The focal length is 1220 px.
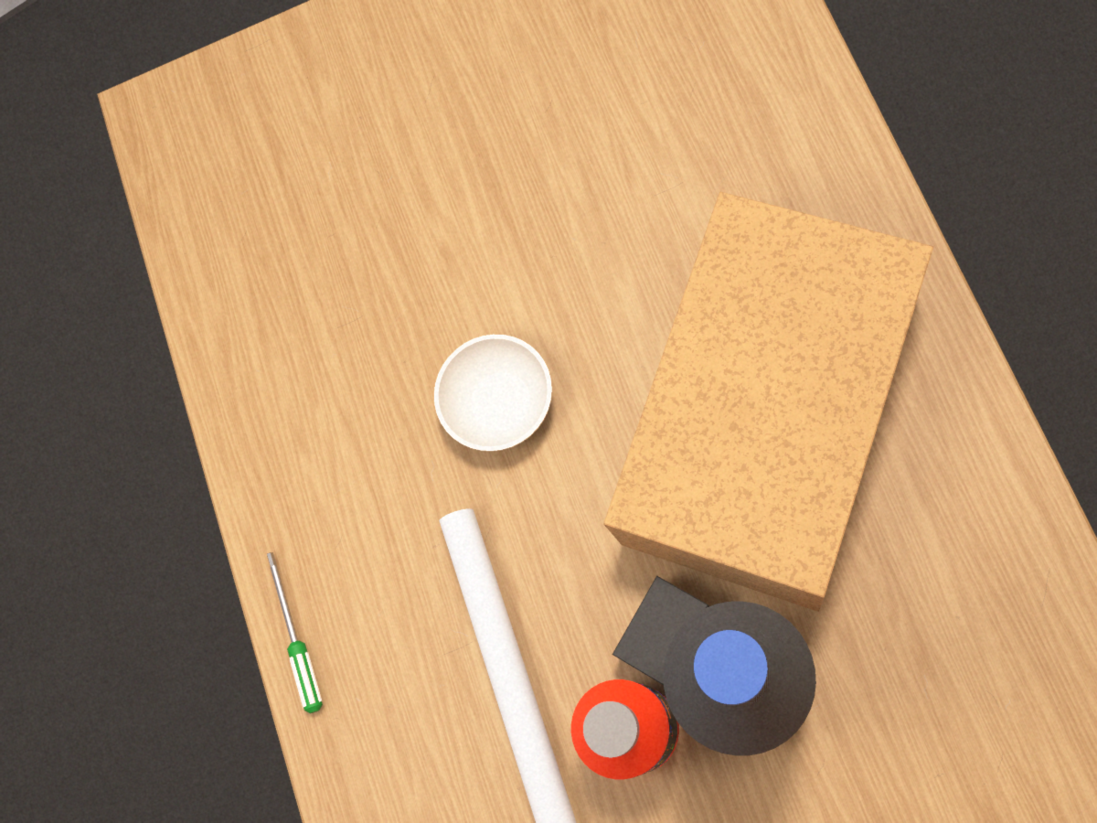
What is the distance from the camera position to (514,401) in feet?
2.833

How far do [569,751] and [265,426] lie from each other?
0.321 m

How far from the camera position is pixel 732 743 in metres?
0.594

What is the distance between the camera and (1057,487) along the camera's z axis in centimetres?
78.8

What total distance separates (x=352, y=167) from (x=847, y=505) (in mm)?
461

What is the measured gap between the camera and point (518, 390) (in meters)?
0.865

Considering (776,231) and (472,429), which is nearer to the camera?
(776,231)

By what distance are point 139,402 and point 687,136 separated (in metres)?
1.265

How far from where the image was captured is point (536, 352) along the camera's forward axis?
84.2 cm

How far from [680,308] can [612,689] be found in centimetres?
23.6

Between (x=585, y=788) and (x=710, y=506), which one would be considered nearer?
(x=710, y=506)

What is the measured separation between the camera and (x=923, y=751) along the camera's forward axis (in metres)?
0.763

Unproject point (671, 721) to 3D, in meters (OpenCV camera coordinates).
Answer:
(0.074, 0.188, 0.740)

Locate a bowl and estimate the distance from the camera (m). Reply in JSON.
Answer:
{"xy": [493, 392], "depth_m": 0.868}

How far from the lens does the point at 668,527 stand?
2.402ft

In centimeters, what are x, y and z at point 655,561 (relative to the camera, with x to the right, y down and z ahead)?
(7.2, 10.1, 82.2)

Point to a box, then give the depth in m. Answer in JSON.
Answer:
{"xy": [768, 398], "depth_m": 0.741}

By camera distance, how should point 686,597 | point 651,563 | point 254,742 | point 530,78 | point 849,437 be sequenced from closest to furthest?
point 849,437 → point 686,597 → point 651,563 → point 530,78 → point 254,742

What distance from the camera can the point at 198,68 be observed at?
985 mm
